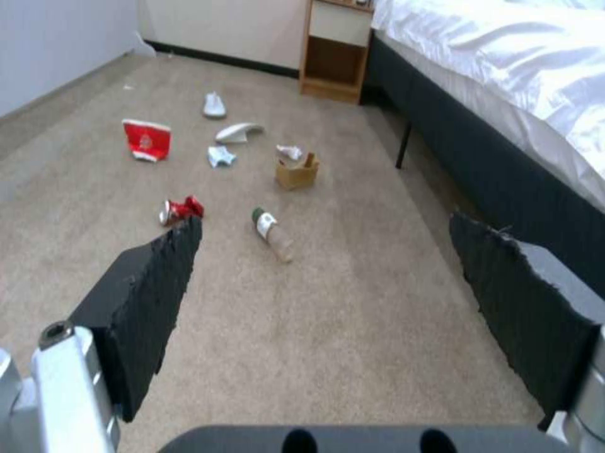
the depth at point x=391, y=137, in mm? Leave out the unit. 1726
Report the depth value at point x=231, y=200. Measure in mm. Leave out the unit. 1035
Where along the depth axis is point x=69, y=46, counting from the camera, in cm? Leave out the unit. 143.1
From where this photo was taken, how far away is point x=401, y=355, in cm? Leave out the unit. 70.5
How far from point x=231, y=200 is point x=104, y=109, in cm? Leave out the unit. 79.2
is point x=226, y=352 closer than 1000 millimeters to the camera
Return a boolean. true
